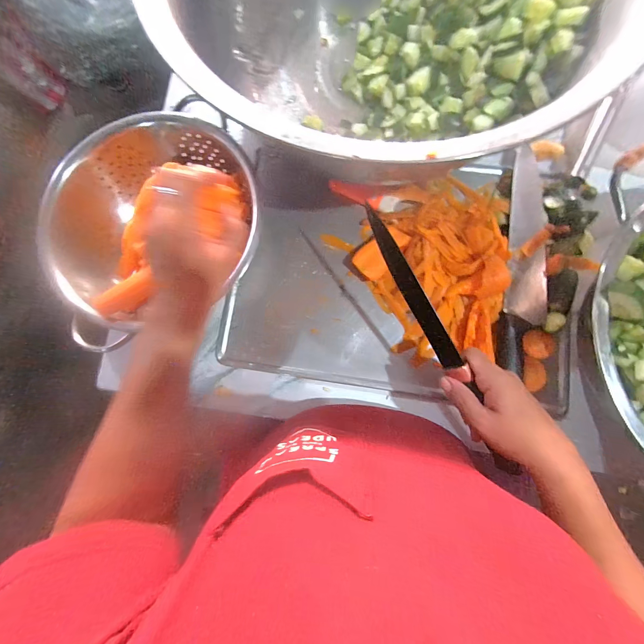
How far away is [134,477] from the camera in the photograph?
0.800 feet

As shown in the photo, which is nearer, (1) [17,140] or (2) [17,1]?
(2) [17,1]

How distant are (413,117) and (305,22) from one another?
0.849ft

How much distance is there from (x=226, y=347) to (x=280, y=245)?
0.162m

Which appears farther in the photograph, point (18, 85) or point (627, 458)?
point (18, 85)

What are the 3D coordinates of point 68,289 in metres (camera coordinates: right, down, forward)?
(-0.298, -0.038, 0.358)

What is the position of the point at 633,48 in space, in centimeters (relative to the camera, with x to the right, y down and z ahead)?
(28.3, -24.9, 27.7)

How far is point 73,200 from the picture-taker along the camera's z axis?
43.5 cm

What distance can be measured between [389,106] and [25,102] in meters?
1.612

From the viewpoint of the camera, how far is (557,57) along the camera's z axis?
0.340 meters

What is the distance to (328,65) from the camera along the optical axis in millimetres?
472

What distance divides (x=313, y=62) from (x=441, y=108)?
220 millimetres

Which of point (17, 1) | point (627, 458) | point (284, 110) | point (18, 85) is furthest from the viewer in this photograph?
point (18, 85)

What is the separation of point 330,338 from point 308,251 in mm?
128

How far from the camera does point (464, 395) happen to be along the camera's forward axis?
0.987 ft

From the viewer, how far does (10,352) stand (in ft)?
4.331

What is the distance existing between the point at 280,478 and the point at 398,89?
498 millimetres

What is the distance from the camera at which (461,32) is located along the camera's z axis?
37.5 cm

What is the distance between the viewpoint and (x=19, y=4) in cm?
102.6

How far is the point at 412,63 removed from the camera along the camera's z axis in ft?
1.349

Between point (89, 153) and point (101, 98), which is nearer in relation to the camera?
point (89, 153)

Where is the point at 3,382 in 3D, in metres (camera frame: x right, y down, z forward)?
(-1.365, 0.257, 1.308)

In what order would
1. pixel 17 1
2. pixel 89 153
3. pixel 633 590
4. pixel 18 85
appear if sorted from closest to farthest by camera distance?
pixel 633 590, pixel 89 153, pixel 17 1, pixel 18 85
